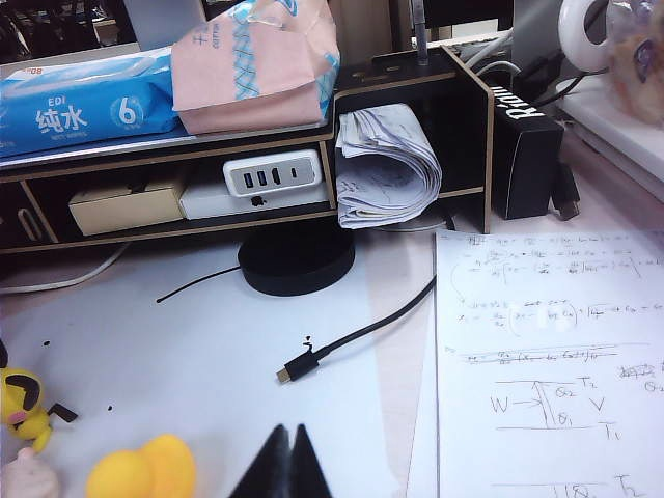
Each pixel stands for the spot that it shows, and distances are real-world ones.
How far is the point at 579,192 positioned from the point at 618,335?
0.196m

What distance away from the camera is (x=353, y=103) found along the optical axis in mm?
446

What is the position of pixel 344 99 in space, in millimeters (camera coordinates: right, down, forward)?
(7, -139, 443)

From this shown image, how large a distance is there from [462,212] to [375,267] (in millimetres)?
109

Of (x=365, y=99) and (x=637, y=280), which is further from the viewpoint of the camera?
(x=365, y=99)

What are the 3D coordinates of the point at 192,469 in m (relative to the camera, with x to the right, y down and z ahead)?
(-0.072, 0.110, 0.236)

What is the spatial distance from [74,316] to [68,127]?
153 millimetres

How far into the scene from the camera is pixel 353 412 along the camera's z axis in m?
0.268

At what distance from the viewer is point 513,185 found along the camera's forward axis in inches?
15.63

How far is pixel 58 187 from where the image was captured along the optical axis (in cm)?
40.2

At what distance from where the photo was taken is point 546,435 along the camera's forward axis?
9.35 inches

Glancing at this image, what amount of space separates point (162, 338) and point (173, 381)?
0.049 meters

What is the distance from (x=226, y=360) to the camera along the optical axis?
0.320 meters

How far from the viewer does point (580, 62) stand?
0.451m

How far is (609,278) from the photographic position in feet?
1.092

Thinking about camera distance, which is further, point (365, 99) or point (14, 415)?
point (365, 99)

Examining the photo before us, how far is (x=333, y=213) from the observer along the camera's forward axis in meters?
0.390

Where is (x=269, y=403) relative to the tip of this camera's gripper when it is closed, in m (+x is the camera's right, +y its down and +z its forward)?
(-0.032, 0.056, 0.187)

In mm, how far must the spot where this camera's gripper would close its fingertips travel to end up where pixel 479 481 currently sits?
163

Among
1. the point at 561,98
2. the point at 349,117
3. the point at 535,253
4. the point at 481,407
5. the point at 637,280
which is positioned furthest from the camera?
the point at 561,98

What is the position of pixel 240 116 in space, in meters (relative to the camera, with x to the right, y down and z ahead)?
(-0.071, -0.096, 0.345)

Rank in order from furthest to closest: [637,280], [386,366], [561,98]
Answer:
[561,98], [637,280], [386,366]

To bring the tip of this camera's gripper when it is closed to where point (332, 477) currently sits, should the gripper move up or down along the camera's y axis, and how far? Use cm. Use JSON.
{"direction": "down", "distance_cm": 7.8}

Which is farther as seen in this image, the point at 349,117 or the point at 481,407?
the point at 349,117

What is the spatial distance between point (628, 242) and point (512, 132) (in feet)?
0.405

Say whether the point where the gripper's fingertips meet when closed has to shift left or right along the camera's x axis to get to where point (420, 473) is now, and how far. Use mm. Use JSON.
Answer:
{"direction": "right", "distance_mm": 49}

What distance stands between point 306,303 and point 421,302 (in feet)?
0.285
